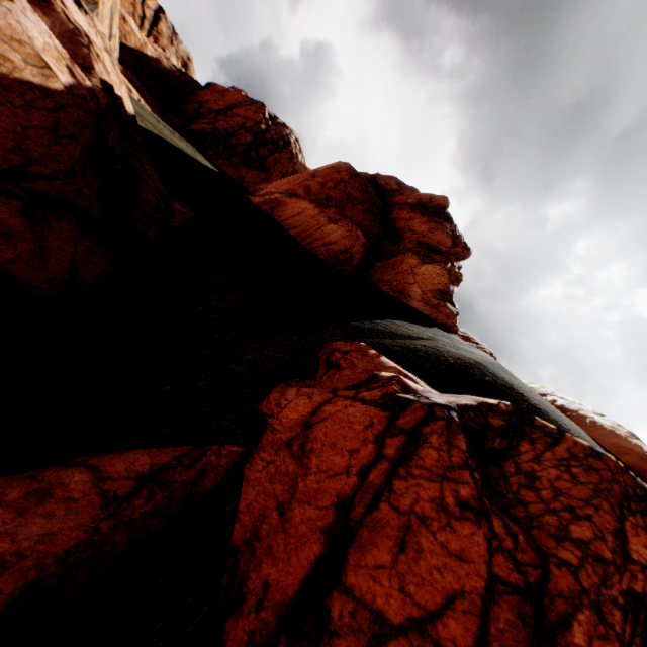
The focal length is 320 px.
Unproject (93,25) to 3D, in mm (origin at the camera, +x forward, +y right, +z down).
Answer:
(12242, -8703, -11267)

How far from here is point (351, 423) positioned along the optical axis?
441cm

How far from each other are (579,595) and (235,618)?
3135 millimetres

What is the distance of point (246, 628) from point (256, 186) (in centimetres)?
3203

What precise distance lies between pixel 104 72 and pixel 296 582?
477 inches

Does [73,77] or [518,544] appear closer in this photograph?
[518,544]

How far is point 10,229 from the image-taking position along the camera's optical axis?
5.42 meters

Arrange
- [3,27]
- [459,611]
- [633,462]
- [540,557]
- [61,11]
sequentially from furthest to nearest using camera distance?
[61,11], [633,462], [3,27], [540,557], [459,611]

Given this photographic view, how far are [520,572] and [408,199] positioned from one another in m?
18.0

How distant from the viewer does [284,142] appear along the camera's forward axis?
34156mm

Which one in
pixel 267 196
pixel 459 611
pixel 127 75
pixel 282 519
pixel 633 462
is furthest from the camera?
pixel 127 75

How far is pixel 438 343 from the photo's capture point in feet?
28.2

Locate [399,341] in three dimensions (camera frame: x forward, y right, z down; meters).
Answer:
(8.27, 1.95, 0.45)

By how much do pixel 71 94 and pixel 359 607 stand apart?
989 cm

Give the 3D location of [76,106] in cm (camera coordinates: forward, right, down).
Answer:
(672, -513, -450)

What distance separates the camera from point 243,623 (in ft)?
10.4

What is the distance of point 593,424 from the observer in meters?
7.57

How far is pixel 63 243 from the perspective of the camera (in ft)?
20.8

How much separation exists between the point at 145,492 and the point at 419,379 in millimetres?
4607

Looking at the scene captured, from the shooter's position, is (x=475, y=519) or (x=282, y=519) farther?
(x=282, y=519)

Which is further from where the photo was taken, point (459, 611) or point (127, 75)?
point (127, 75)

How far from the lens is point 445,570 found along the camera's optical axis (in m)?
2.88

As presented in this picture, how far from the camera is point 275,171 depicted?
32.4 m
